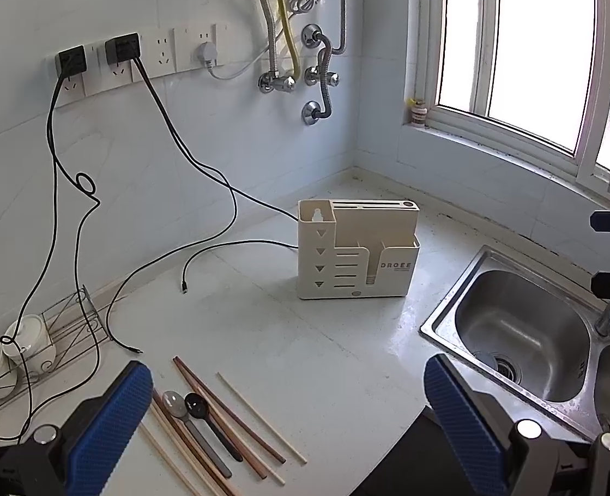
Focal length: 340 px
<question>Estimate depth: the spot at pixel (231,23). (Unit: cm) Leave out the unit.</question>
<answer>54.5</answer>
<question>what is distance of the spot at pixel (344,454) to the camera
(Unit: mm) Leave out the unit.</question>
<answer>381</answer>
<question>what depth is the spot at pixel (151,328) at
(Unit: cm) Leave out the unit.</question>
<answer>55.6</answer>
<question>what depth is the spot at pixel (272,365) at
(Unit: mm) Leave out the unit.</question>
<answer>503</answer>
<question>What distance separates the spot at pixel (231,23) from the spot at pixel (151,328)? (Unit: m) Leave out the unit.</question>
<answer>0.611</answer>
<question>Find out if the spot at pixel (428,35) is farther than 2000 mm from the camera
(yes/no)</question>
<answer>no</answer>
